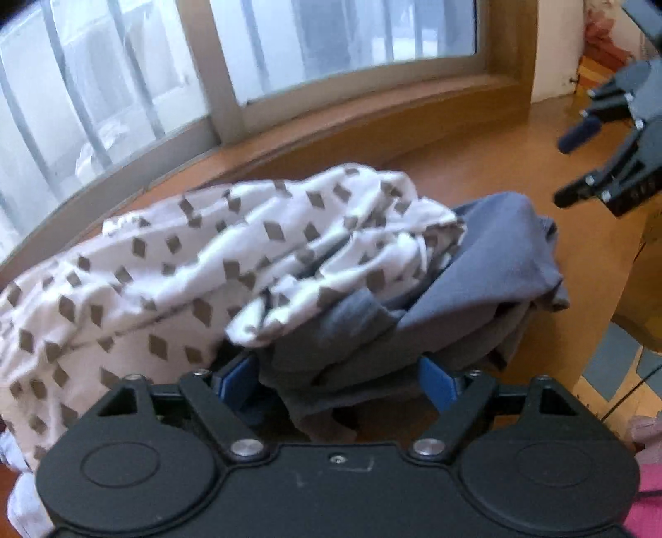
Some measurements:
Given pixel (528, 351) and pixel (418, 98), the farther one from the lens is pixel (418, 98).
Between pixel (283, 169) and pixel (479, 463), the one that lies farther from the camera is pixel (283, 169).
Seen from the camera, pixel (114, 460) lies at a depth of four centimetres.
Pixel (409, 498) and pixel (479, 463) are two centimetres apart.
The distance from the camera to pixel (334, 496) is five centimetres.
